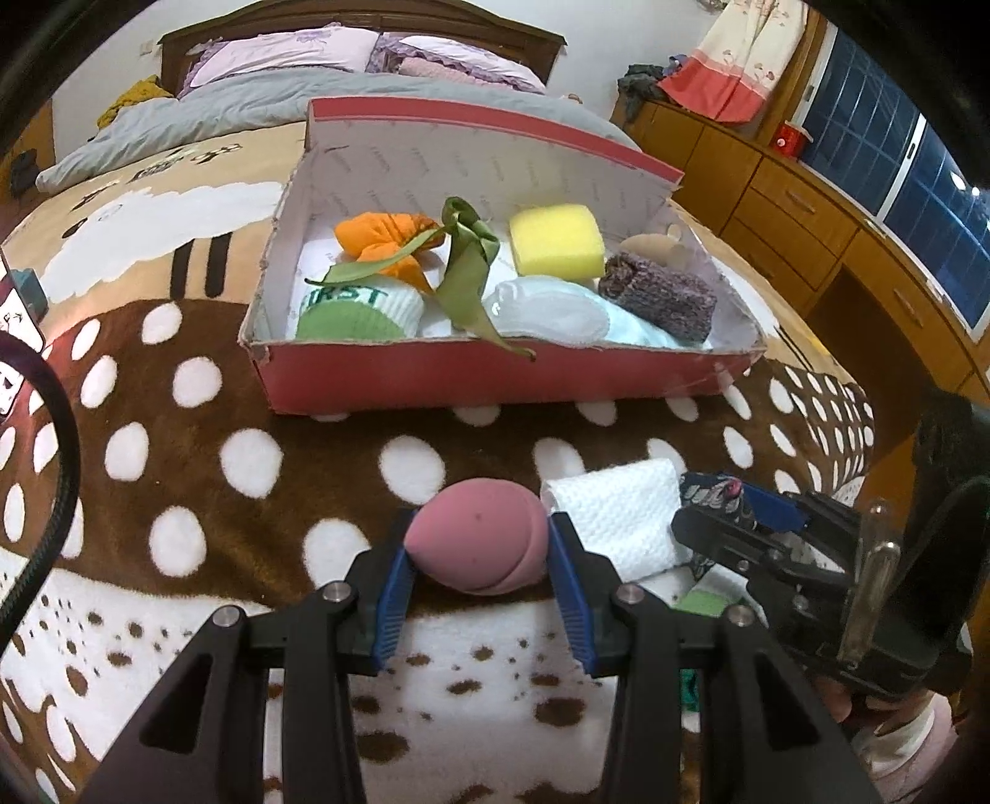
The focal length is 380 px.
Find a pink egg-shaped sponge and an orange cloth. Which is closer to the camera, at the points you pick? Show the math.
Pink egg-shaped sponge: at (480, 535), depth ≈ 10.0 cm
Orange cloth: at (387, 239), depth ≈ 18.2 cm
Depths: 10.0 < 18.2
Closer to the camera: pink egg-shaped sponge
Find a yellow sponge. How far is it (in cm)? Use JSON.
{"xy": [557, 242], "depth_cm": 21.3}
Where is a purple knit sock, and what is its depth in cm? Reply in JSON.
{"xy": [659, 297], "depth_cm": 18.9}
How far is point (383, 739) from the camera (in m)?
0.09
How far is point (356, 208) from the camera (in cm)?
22.3
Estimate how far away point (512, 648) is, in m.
0.11
